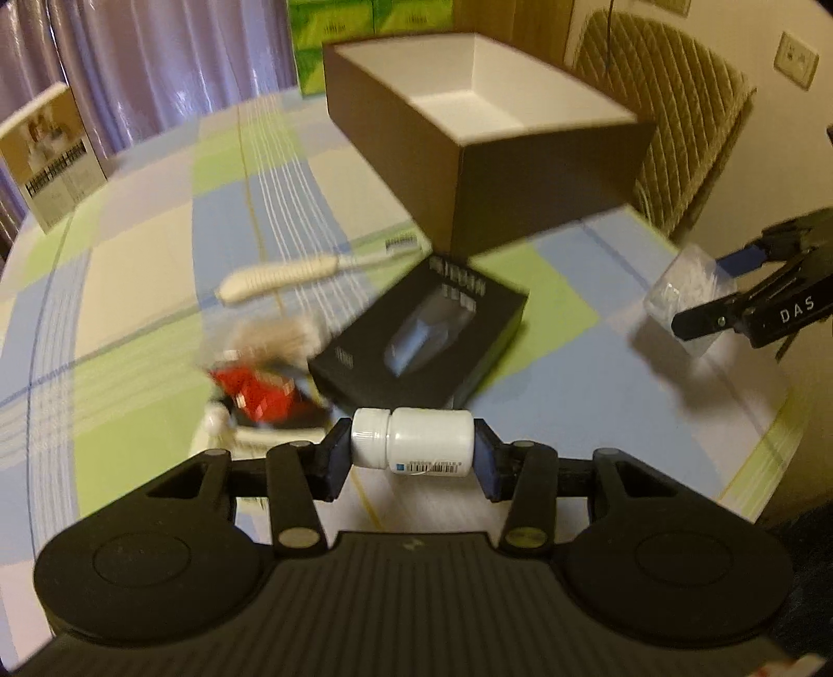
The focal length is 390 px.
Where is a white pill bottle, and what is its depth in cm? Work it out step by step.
Position in the image: (406, 440)
Edges: (410, 474), (413, 408)
Span in the image = √((413 − 410)² + (474 − 408)²) = 66 px
True span ≈ 2.5 cm
Depth = focal length × true span ÷ span in the image = 390 × 2.5 ÷ 66 = 14.8 cm
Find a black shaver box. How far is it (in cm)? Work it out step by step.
Position in the image: (429, 339)
Edges: (380, 296), (470, 394)
Span in the image = √((470 − 380)² + (394 − 296)²) = 133 px
True span ≈ 8.3 cm
Depth = focal length × true span ÷ span in the image = 390 × 8.3 ÷ 133 = 24.3 cm
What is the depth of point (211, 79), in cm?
104.5
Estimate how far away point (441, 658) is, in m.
0.04
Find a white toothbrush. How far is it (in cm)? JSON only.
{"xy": [255, 280], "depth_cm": 30.3}
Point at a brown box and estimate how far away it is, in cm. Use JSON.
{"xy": [493, 144], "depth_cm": 23.9}
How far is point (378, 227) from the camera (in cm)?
35.4
